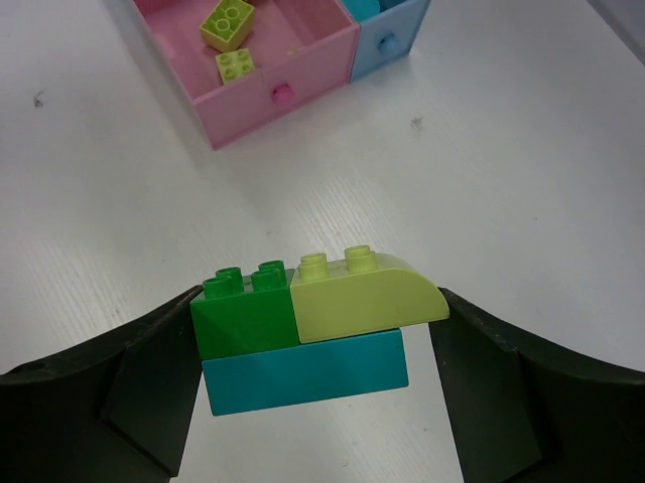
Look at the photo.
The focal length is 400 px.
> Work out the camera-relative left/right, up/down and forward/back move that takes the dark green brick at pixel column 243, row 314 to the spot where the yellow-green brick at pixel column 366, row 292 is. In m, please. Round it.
Right 0.04 m, up 0.01 m and back 0.00 m
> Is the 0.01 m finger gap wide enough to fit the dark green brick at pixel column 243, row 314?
No
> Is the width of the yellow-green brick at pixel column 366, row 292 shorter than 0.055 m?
Yes
